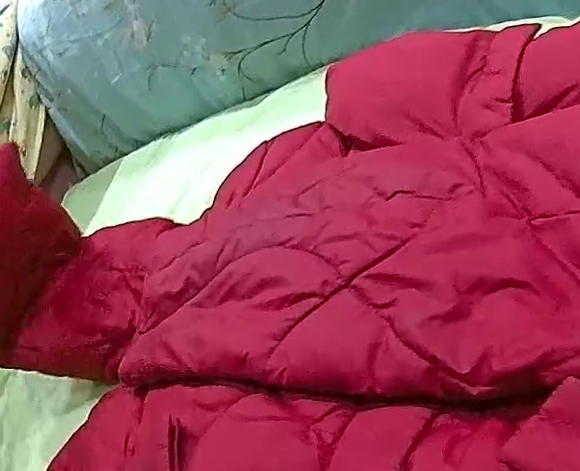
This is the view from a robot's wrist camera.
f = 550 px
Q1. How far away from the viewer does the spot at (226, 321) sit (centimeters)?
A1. 30.1

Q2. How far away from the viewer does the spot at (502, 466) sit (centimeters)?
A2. 17.1

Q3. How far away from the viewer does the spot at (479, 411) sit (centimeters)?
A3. 20.2

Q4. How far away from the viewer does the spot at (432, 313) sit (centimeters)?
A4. 22.6

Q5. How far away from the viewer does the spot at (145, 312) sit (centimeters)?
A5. 37.7

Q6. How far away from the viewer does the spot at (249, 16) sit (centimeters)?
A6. 58.1

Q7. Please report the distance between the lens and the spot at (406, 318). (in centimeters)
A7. 23.2

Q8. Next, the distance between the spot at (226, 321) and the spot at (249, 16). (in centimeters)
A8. 40.5

